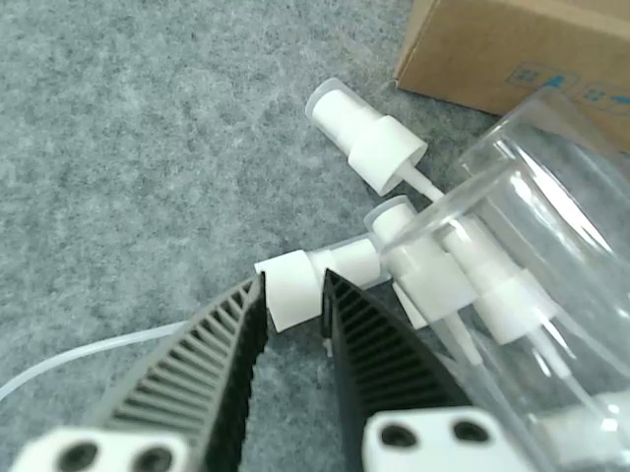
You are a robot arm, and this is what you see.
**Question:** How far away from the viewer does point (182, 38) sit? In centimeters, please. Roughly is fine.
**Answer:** That's 18 cm.

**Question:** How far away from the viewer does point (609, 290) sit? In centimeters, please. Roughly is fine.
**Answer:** That's 14 cm.

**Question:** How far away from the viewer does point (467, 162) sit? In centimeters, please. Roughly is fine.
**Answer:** That's 17 cm.

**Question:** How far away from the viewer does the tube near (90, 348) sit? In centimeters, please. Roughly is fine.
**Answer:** That's 16 cm.

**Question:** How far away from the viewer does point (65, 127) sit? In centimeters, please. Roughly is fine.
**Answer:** That's 17 cm.

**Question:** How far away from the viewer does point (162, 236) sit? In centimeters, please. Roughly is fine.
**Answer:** That's 17 cm.

